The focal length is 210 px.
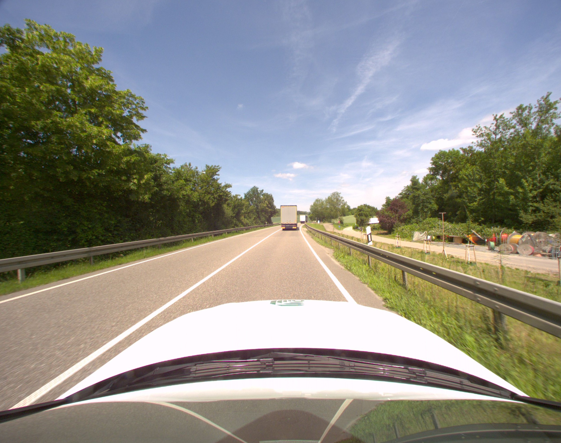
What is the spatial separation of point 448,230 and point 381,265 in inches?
1649

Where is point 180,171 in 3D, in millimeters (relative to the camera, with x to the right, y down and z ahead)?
(-8545, -3941, 17297)

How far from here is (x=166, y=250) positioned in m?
11.1

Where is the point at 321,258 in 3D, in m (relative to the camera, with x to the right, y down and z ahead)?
(1.50, 1.51, 8.39)

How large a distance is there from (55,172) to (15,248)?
3.10m

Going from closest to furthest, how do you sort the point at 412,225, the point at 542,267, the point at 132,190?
the point at 132,190 → the point at 542,267 → the point at 412,225

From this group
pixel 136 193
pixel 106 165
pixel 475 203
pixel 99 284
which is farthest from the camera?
pixel 475 203

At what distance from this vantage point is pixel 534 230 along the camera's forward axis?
2870 cm

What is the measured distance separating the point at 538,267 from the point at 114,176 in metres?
32.3

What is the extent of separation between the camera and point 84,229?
32.4 ft

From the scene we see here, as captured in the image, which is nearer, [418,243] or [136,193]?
[136,193]

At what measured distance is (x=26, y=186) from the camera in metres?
7.87

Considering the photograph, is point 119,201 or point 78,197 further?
point 119,201

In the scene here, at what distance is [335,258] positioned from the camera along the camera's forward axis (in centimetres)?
842

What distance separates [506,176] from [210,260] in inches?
1726

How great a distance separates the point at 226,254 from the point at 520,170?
41.5 m

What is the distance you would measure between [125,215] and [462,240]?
148 ft

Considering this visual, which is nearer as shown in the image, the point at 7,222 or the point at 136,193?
the point at 7,222

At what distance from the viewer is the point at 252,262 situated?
7963 millimetres

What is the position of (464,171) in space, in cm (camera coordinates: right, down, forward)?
(3398, -911, 3963)

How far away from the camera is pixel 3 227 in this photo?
7886 mm

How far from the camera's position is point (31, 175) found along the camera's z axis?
26.7ft

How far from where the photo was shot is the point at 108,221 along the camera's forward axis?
11391mm
